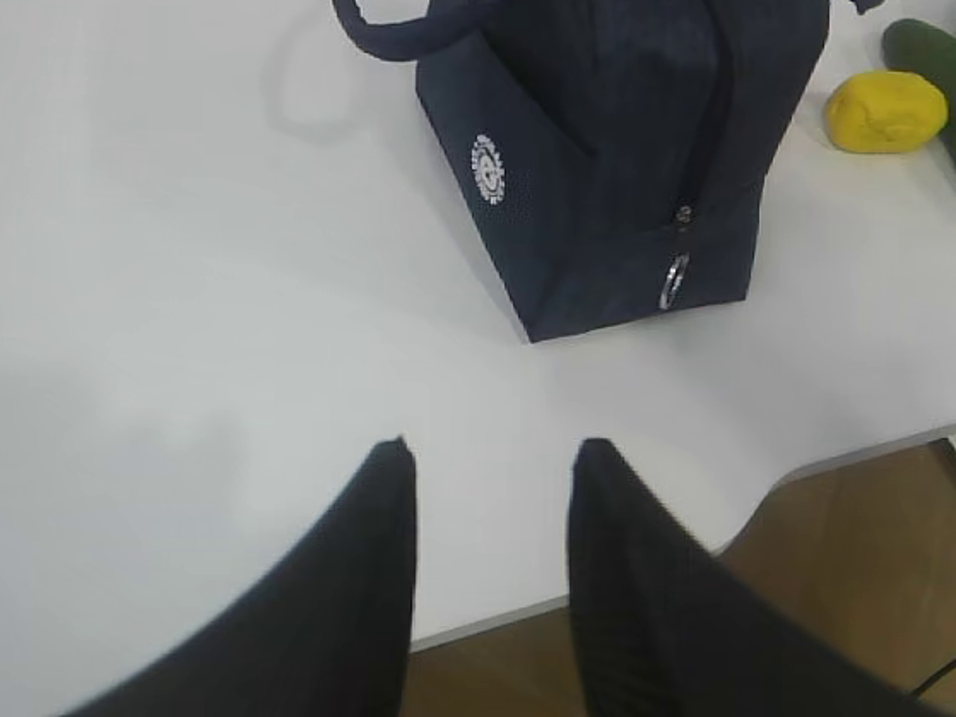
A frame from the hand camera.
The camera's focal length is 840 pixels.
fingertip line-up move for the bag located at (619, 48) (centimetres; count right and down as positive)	[+5, -4]
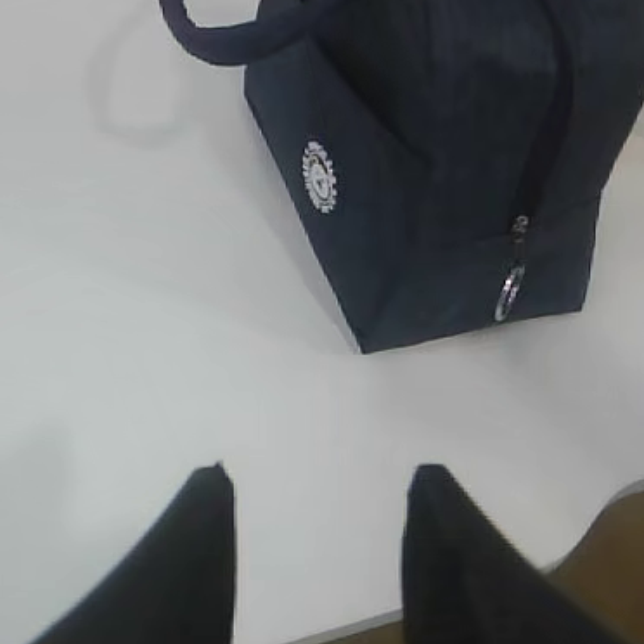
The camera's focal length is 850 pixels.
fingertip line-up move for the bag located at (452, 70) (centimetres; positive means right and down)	[+5, -4]
